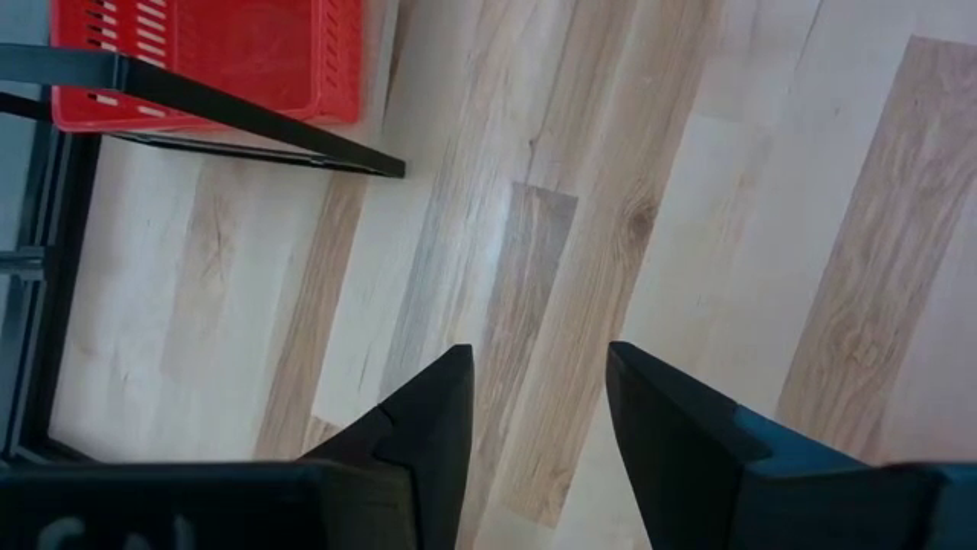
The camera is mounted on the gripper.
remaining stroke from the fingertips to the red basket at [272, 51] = 9.7 inches.
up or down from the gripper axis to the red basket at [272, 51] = Up.
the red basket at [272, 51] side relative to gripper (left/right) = Left.
